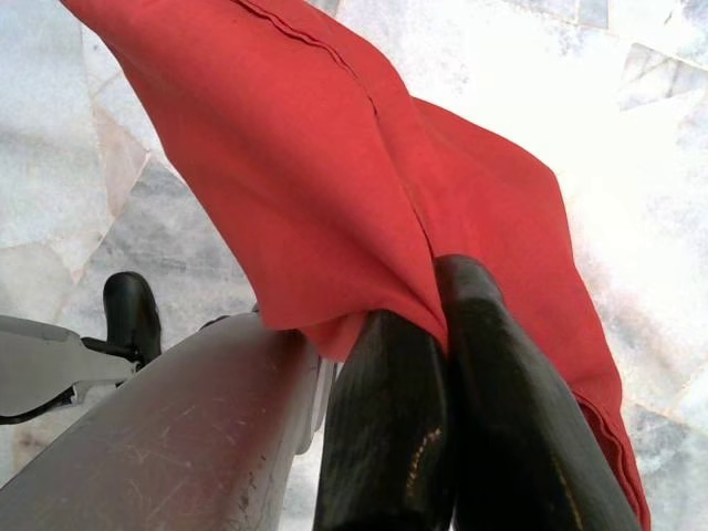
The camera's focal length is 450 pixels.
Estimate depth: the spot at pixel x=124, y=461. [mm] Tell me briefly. Approximately 102 mm.
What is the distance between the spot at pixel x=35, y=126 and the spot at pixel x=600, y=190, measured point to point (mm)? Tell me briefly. approx 830 mm
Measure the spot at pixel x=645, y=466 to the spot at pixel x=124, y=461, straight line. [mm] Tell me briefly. Somewhere around 759 mm.
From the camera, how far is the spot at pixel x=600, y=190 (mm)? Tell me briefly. Close to 633 mm.
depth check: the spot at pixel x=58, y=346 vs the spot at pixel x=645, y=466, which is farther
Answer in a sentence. The spot at pixel x=645, y=466 is the farther one.
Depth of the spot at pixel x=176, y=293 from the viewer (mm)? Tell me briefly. Around 654 mm.
